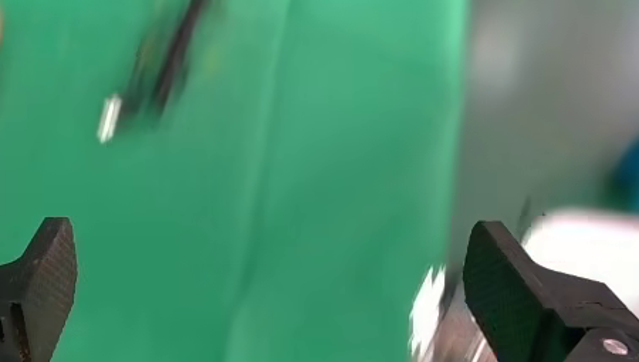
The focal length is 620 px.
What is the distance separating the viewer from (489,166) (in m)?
0.511

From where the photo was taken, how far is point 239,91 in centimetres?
48.0

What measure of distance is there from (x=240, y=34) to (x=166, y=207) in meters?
0.157

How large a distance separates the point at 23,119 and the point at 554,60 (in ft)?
1.488

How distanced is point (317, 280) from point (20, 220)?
21.5 cm

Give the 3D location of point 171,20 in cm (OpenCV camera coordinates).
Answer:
(-12.1, -13.0, 49.3)

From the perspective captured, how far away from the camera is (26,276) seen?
11.8 centimetres

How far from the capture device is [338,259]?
1.464 ft

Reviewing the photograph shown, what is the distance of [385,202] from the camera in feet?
1.537

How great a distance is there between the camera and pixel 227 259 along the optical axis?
43.2 centimetres

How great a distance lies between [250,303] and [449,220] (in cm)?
16.0

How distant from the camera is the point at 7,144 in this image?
43.3 centimetres

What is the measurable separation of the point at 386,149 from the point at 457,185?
0.198ft

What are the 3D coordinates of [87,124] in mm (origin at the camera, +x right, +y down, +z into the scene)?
(-175, -43, 450)

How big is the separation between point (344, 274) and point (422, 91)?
165mm

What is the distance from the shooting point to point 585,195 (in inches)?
20.32

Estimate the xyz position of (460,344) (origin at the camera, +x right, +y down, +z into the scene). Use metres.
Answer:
(0.096, 0.114, 0.441)

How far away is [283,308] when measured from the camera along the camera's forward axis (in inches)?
16.77
